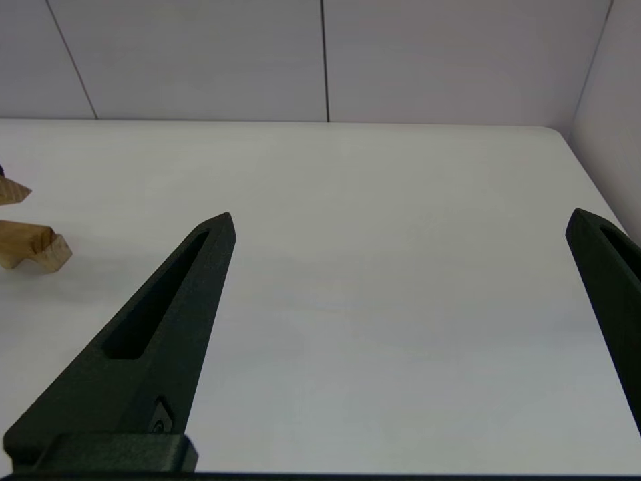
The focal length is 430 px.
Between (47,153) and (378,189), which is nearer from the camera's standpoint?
(378,189)

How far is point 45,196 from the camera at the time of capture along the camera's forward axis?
567 millimetres

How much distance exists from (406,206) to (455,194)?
0.225ft

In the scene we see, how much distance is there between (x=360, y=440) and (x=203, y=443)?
10.9 cm

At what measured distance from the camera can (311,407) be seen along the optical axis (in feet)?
1.044

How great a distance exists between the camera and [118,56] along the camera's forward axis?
635mm

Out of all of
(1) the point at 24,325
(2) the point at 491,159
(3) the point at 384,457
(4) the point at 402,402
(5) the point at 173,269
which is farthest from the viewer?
(2) the point at 491,159

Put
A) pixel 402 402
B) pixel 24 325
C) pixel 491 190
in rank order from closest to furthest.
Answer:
1. pixel 402 402
2. pixel 24 325
3. pixel 491 190

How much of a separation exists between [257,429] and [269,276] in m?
0.156

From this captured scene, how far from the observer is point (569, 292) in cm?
38.7

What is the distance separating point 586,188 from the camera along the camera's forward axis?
52.4 cm

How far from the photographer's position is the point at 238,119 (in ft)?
2.261

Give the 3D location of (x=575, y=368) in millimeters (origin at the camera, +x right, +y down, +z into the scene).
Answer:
(204, 103, 326)

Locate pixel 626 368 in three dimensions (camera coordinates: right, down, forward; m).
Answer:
(0.066, 0.028, 0.087)

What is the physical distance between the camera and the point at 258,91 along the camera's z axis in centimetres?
64.8

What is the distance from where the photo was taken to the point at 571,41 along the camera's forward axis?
552mm

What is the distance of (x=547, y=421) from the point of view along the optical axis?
0.294 m

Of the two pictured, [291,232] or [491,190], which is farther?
[491,190]

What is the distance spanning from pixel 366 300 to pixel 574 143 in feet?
1.490

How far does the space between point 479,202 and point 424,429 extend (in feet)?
1.000

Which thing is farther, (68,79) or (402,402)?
(68,79)

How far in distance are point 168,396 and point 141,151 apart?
631mm

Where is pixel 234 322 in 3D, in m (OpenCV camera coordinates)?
(-0.074, 0.072, 0.387)
